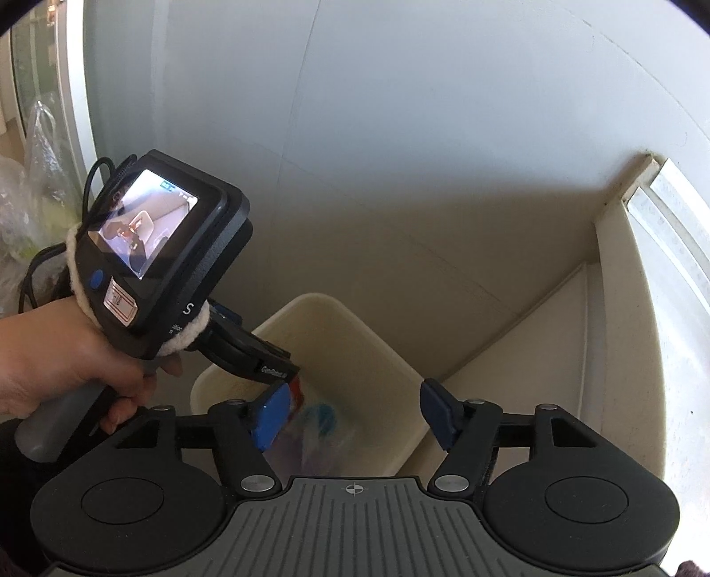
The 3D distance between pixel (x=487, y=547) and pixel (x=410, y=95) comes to 29.0 cm.
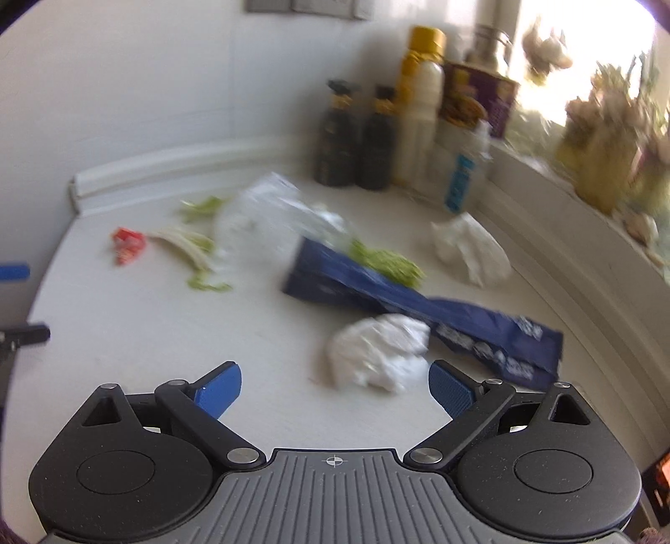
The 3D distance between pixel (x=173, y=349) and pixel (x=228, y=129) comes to 31.9 cm.
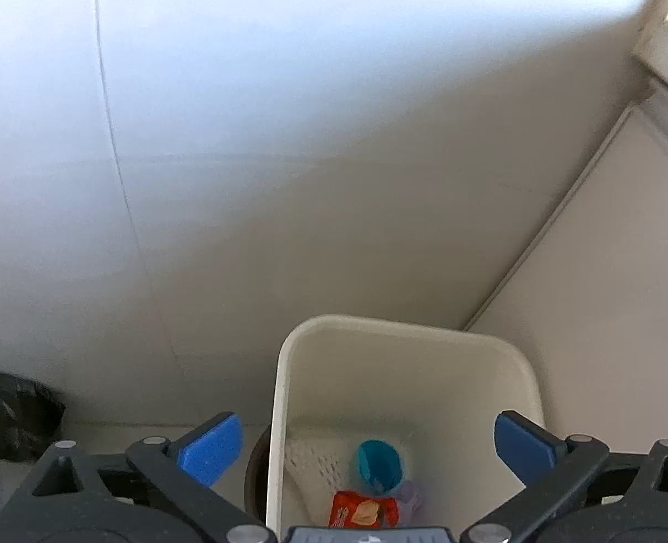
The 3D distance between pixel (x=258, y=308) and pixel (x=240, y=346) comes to 7.5 cm.
